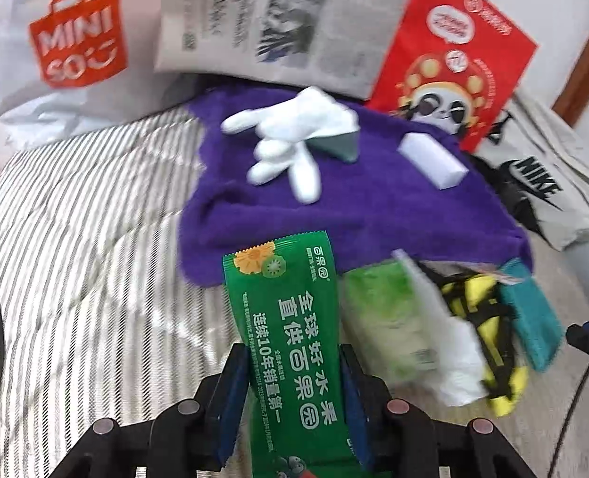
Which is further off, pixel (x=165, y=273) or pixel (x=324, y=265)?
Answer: Pixel (x=165, y=273).
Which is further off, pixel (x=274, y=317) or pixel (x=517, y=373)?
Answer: Pixel (x=517, y=373).
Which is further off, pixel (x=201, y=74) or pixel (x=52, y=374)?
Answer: Pixel (x=201, y=74).
